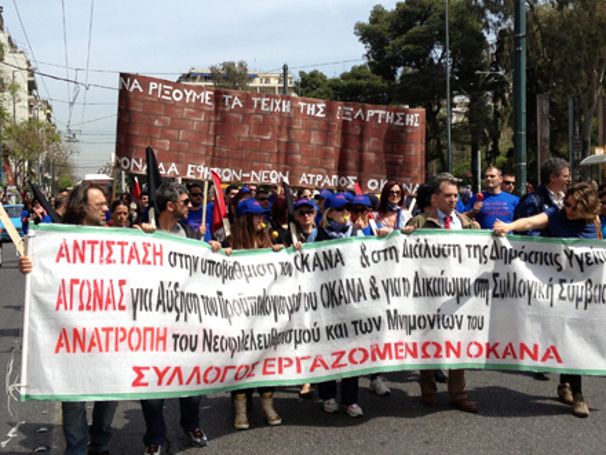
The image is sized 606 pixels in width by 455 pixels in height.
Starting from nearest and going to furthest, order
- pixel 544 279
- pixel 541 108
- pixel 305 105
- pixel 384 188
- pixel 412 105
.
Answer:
pixel 544 279 → pixel 384 188 → pixel 305 105 → pixel 541 108 → pixel 412 105

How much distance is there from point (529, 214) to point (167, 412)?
361 cm

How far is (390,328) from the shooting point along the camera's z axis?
5770mm

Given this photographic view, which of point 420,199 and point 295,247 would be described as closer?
point 295,247

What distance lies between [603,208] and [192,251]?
3.52 metres

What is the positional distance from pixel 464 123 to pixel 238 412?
47.1 m

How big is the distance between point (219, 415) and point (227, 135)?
434cm

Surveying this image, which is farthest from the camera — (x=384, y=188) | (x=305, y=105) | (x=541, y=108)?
(x=541, y=108)

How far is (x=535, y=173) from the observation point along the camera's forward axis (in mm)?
45431

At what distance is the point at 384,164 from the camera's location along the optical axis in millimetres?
10181

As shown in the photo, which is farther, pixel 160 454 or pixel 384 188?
pixel 384 188

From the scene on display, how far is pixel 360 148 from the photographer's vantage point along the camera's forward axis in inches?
401

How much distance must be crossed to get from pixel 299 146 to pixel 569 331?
4767mm

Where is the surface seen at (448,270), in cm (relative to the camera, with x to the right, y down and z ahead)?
(109, 33, 593)

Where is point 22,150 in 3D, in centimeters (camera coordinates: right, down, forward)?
(-2189, -597, 6120)

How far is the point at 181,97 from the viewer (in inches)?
368

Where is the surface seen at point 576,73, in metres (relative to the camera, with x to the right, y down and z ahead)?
(13.32, -7.48, 38.77)

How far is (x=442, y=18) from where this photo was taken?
51165 mm

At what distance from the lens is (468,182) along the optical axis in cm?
5091

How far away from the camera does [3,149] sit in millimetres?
60363

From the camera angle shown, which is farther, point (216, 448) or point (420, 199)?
point (420, 199)

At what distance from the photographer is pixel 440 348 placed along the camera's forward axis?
19.2 ft

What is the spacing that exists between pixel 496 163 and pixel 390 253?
48703 mm
